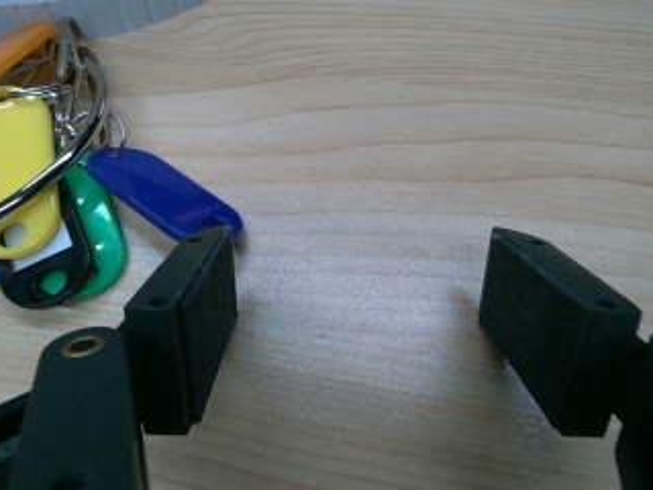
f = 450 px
The camera sees the blue tag seen at (162, 192) at a depth of 113 mm.
The camera sees point (429, 203) at a depth of 123 mm.
The camera sees the yellow tag seen at (5, 170) at a depth of 107 mm.
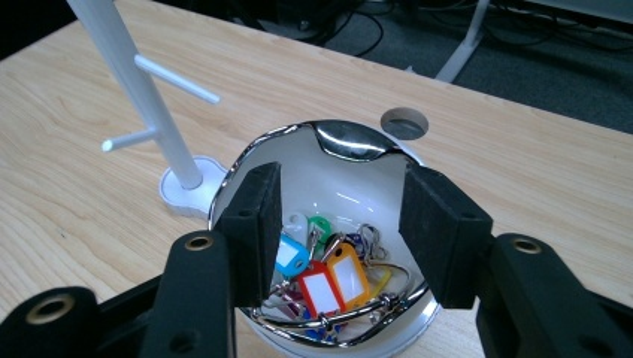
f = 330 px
The camera sees point (427, 134) at a depth of 329 mm.
The camera sees the shiny metal bowl seen at (351, 140) at a depth of 173 mm.
The camera sees the white peg stand seen at (160, 118) at a depth of 228 mm.
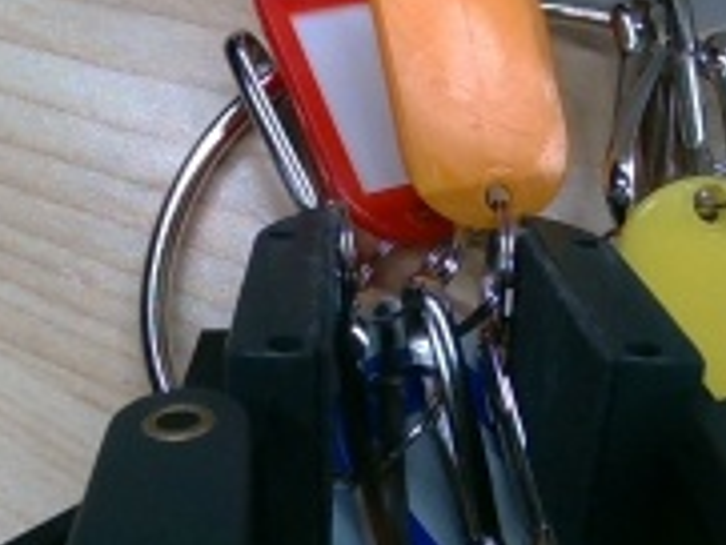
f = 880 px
The camera sees the orange tag seen at (463, 42) at a depth of 97 mm.
The camera sees point (587, 274) at a depth of 83 mm.
The camera sees point (30, 34) at a depth of 133 mm.
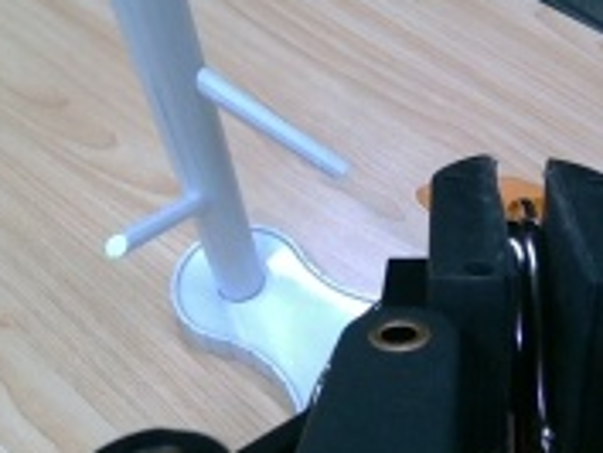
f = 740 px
The camera sees point (274, 277) at a depth of 333 mm.
The camera sees the stand seen at (148, 11) at a depth of 207 mm.
The camera sees point (424, 413) at a depth of 62 mm.
